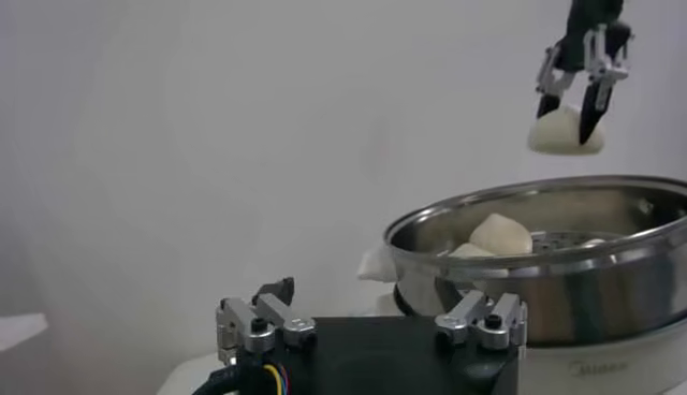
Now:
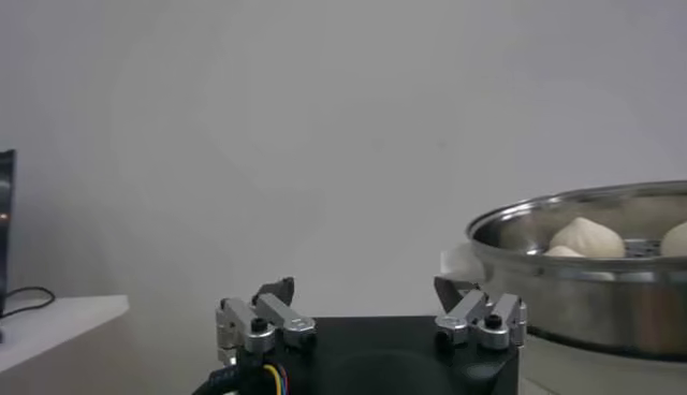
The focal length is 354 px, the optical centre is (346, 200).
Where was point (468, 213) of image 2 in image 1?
[403, 211]
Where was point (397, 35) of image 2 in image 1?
[326, 39]
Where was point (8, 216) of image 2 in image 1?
out of view
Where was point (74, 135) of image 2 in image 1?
out of view
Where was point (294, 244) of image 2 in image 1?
[233, 250]
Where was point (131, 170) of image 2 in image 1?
[52, 181]
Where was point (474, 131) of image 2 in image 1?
[405, 132]
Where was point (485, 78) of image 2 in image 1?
[413, 81]
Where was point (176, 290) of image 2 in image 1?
[110, 304]
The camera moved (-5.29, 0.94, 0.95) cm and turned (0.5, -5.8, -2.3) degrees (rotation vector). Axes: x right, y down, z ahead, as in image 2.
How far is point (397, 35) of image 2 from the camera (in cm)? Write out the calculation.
In image 1: (326, 39)
Lens distortion: small
Corrected for the turn = (326, 39) rotated by (-0.5, 5.8, 2.3) degrees = (368, 43)
Shift in x = 368 − 397 = -29 px
Pixels from centre = 368 − 346 = 22 px
Depth = (focal length × move right − pixels from centre × move ahead) / shift = (354 × (-5.29) − 22 × 0.95) / (-29) = (-1872.66 − 20.9) / (-29) = -1893.56 / (-29) = 65.3 cm
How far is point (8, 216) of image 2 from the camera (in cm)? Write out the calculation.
In image 1: out of view, so can't triangulate
Estimated depth ≈ 60.2 cm
